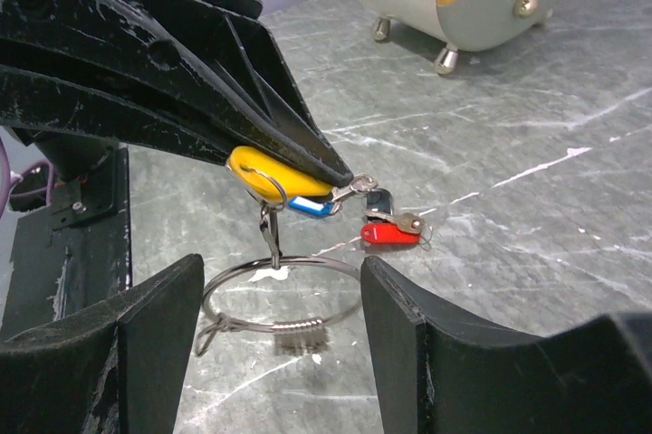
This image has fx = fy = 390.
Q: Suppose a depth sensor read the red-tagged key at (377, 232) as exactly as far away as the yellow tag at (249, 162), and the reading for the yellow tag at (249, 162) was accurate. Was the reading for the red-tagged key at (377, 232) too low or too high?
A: too low
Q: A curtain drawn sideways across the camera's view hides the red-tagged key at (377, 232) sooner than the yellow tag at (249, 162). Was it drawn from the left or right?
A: right
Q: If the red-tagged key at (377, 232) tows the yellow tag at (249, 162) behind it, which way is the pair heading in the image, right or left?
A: right
